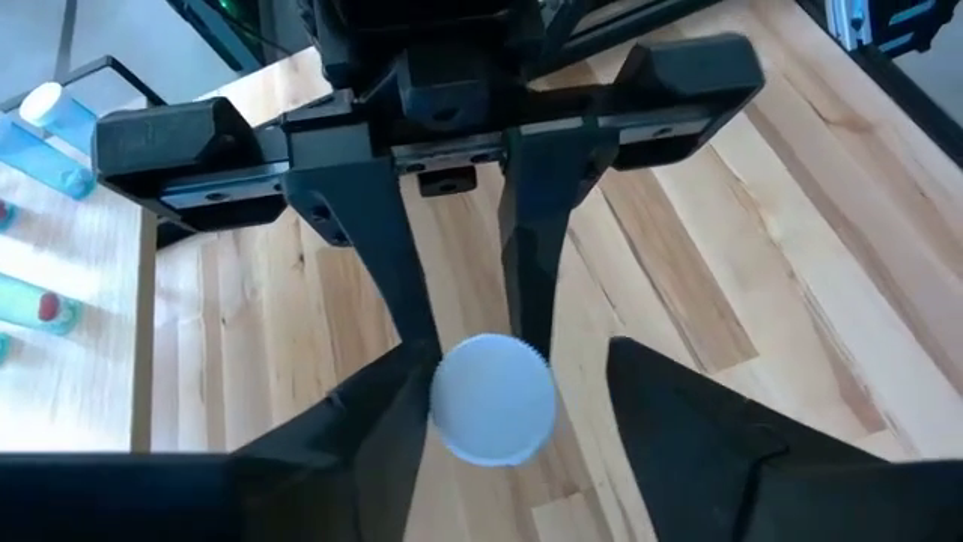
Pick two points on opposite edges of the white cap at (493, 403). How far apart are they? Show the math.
Physical size ≈ 2.7 cm
Edge pixels: (493, 334), (493, 465)
Size in the image = 465 - 334 = 131 px
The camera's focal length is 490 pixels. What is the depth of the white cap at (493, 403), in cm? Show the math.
Depth = focal length · physical size / size in the image = 490 · 2.7 / 131 = 10.1 cm
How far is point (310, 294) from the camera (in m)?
0.43
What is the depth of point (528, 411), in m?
0.10
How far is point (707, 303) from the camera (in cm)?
34.1
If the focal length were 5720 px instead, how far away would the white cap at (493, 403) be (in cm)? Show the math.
Depth = focal length · physical size / size in the image = 5720 · 2.7 / 131 = 117.9 cm
